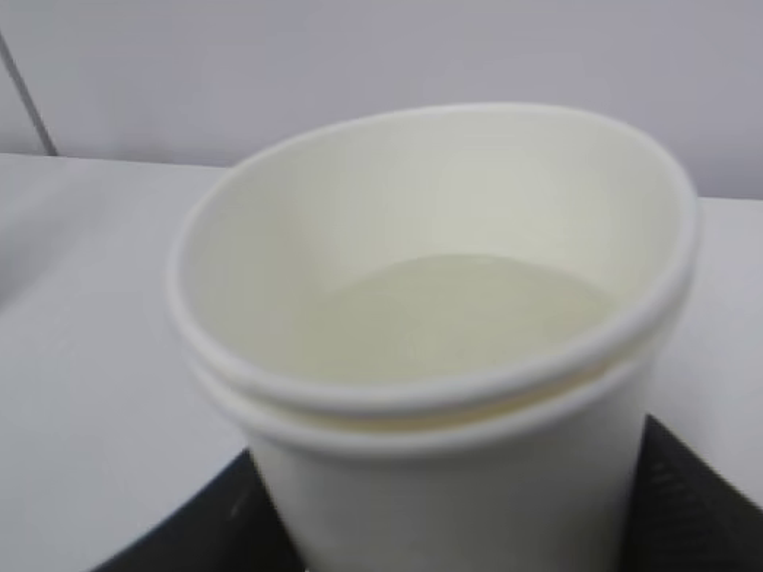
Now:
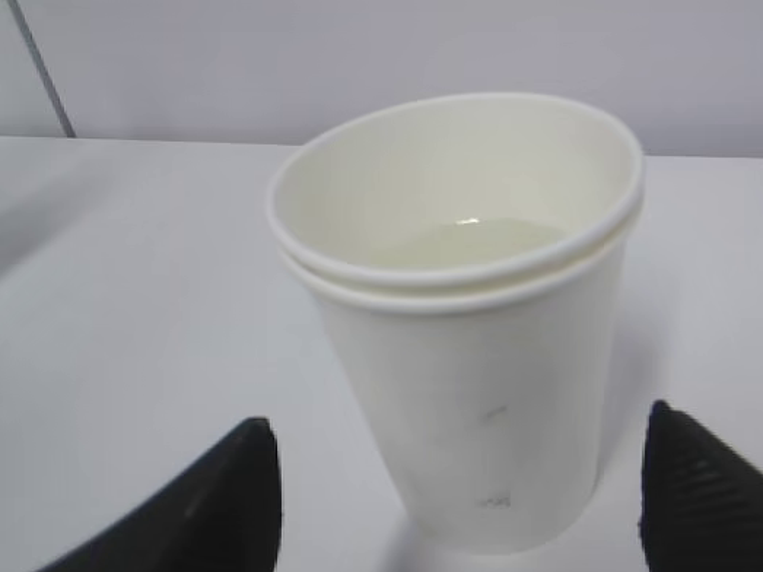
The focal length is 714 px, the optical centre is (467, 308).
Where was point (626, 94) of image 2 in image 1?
[702, 123]
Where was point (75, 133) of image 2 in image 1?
[56, 150]
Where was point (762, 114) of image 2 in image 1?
out of view
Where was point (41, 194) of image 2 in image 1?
[12, 232]
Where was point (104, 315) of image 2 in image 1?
[68, 411]
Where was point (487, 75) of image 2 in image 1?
[531, 97]
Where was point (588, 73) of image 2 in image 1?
[656, 98]
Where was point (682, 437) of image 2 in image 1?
on the gripper
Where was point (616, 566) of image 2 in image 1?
out of view
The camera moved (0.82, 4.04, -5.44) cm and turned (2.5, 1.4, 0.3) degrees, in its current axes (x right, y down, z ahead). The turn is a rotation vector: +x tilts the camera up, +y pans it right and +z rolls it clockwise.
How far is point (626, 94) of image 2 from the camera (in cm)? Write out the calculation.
Match in image 1: (702, 123)
Lens distortion: small
With the camera's turn undone = (702, 123) rotated by (-2.5, -1.4, -0.3) degrees = (680, 156)
Shift in y = 156 - 94 = 62 px
Pixels from centre = 156 - 308 = -152 px
Depth = (focal length × move down - pixels from centre × move ahead) / shift = (714 × 4.04 - (-152) × (-5.44)) / 62 = (2884.56 - 826.88) / 62 = 2057.68 / 62 = 33.2 cm
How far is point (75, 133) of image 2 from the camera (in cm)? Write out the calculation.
Match in image 1: (56, 150)
Lens distortion: small
With the camera's turn undone = (56, 150) rotated by (-2.5, -1.4, -0.3) degrees = (35, 183)
Shift in y = 183 - 133 = 50 px
Pixels from centre = 183 - 308 = -125 px
Depth = (focal length × move down - pixels from centre × move ahead) / shift = (714 × 4.04 - (-125) × (-5.44)) / 50 = (2884.56 - 680) / 50 = 2204.56 / 50 = 44.1 cm
